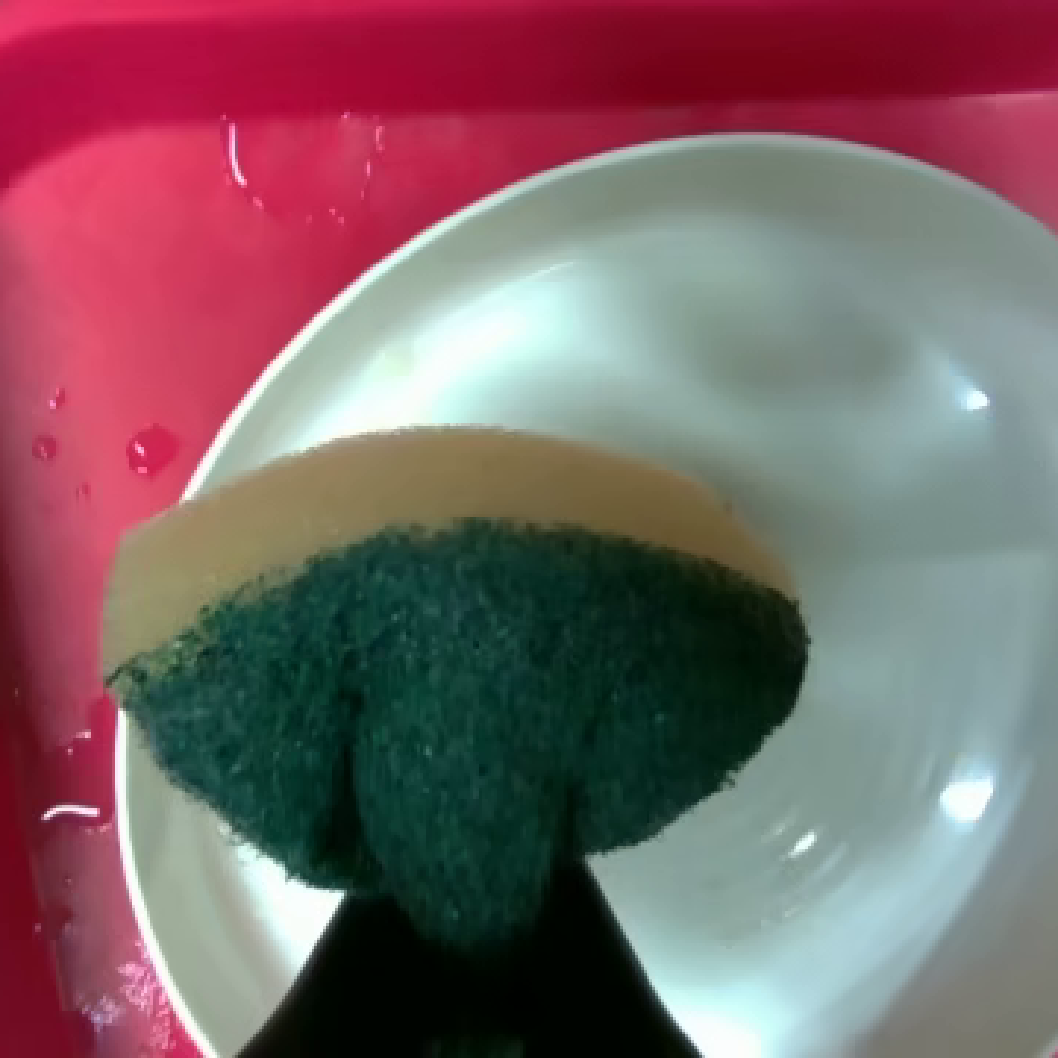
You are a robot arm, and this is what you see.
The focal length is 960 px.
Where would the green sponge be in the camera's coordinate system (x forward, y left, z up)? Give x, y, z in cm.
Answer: (7.1, 0.2, -1.3)
